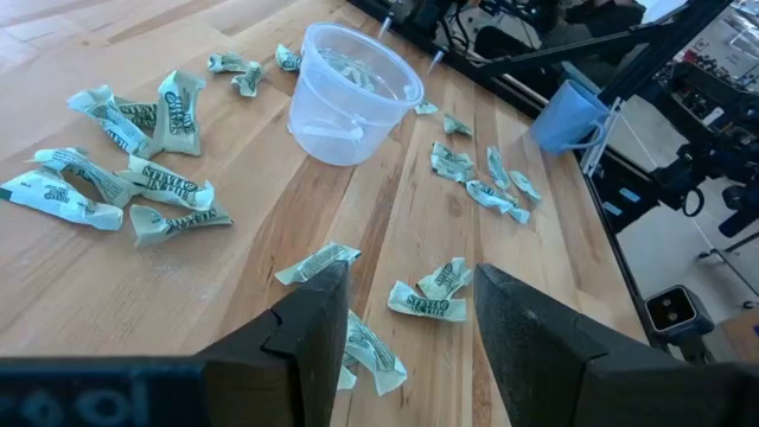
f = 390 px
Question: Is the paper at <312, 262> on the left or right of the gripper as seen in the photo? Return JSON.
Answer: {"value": "left"}

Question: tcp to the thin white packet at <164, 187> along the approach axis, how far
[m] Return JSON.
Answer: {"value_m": 0.134}

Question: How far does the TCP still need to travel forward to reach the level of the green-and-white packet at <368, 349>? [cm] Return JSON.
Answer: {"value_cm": 8.7}

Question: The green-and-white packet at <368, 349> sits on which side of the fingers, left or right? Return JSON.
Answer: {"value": "left"}

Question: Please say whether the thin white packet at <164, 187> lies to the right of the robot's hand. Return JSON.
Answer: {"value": false}

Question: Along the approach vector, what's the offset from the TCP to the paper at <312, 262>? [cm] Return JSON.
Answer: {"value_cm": 13.5}

